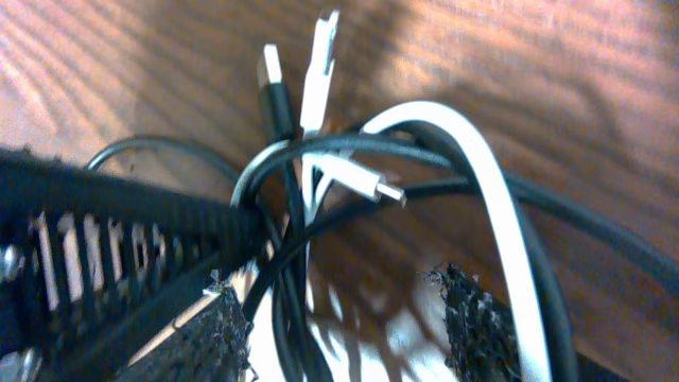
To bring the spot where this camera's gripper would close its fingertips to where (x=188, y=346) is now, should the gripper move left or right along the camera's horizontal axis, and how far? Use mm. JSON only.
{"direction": "left", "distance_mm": 29}

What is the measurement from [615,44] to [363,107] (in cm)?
6.4

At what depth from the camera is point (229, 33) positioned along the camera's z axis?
0.417 ft

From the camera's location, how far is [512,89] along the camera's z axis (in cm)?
9.0

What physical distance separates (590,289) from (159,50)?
16.9 centimetres

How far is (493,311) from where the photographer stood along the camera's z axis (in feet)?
0.253

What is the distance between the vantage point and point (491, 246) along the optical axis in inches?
3.68

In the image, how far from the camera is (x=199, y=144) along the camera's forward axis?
0.134m

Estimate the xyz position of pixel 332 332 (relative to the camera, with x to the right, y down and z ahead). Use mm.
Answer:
(-1, 47, 113)

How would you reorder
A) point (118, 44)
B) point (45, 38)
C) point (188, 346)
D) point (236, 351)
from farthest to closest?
point (45, 38) > point (118, 44) > point (236, 351) > point (188, 346)

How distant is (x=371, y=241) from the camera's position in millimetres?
107

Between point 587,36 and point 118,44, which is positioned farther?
point 118,44

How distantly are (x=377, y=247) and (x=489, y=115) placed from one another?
50 mm

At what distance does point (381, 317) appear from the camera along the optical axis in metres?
0.107

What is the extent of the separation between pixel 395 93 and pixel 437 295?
6.1 cm

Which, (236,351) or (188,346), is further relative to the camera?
(236,351)

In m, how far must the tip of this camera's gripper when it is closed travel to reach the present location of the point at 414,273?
0.026

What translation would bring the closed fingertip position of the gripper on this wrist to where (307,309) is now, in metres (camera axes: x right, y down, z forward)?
(-0.010, 0.006, 0.022)

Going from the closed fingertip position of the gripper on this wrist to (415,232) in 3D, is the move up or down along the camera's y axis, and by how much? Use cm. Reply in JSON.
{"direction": "up", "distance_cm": 2.2}

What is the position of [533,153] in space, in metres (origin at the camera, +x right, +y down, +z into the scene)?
(0.051, -0.009, 0.089)

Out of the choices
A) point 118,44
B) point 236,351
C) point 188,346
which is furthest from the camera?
point 118,44

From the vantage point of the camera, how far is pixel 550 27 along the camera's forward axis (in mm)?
87

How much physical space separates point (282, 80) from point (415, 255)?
0.238 ft

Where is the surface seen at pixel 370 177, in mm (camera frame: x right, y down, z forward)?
(10, -3, 97)

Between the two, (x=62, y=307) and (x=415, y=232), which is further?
(x=415, y=232)

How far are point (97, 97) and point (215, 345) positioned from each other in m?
0.139

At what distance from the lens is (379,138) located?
0.094 metres
